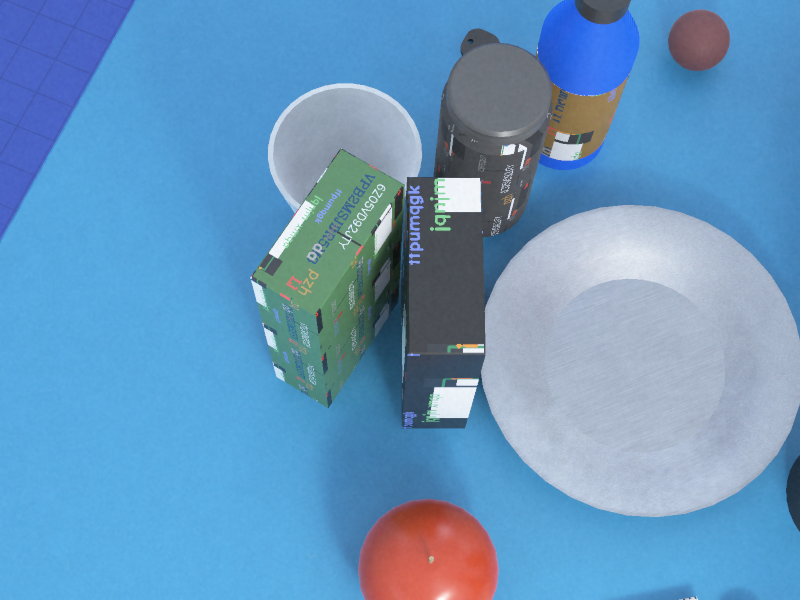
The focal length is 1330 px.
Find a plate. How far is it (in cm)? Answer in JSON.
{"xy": [641, 361], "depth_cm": 81.6}
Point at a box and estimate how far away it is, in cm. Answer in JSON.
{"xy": [332, 277], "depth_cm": 64.1}
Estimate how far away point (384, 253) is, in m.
0.705
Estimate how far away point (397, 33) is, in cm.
89.1
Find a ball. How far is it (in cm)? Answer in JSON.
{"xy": [699, 40], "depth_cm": 85.2}
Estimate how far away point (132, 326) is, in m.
0.822
